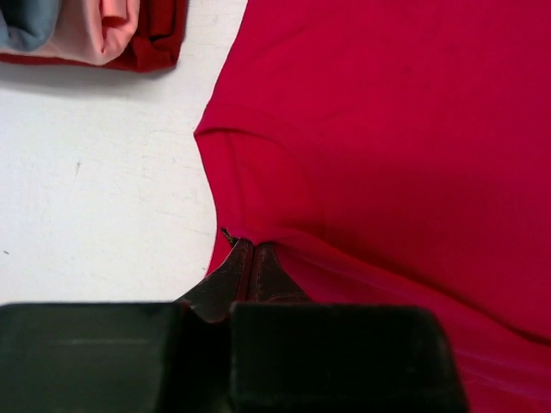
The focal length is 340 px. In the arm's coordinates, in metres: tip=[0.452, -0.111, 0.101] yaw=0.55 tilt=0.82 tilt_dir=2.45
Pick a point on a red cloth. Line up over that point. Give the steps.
Red cloth: at (374, 133)
Where the gripper would land: (302, 220)
Gap right in the image: about 0.045 m
Gap up in the image: about 0.056 m
Image right, in the arm's axes = (cos(yaw), sin(yaw)) = (cos(0.55), sin(0.55)) = (0.853, 0.523)
Image up, in the arm's axes = (-sin(yaw), cos(yaw)) = (-0.523, 0.853)
Move = gap right * image right + gap up * image up = 0.045 * (0.853, 0.523) + 0.056 * (-0.523, 0.853) = (0.009, 0.071) m
New position = tip + move = (0.452, -0.111) + (0.009, 0.071) = (0.461, -0.040) m
Length of the move = sqrt(0.009^2 + 0.071^2) = 0.072 m
Lined up before moving (within 0.02 m)? 0.072 >= 0.02, so no
